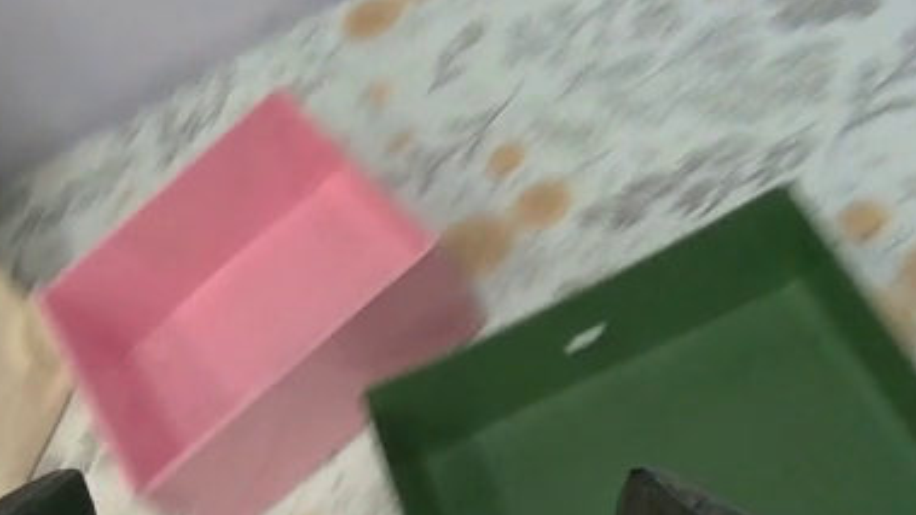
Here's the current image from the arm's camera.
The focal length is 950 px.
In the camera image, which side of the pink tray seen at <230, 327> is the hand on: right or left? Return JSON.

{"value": "right"}

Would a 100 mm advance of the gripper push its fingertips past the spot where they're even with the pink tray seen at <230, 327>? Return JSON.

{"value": false}

